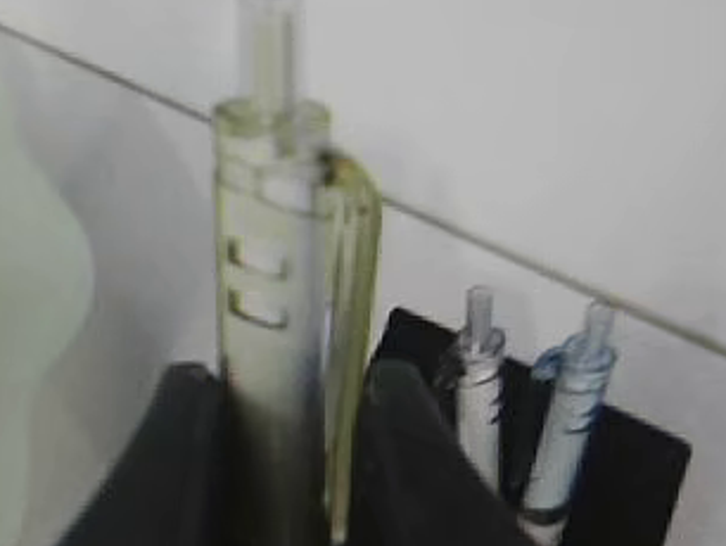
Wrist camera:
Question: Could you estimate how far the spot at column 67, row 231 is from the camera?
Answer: The spot at column 67, row 231 lies at roughly 32.4 centimeters from the camera.

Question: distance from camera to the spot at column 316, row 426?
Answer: The spot at column 316, row 426 sits 11.2 centimeters from the camera.

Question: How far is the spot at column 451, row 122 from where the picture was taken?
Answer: By my estimate, the spot at column 451, row 122 is 41.1 centimeters from the camera.

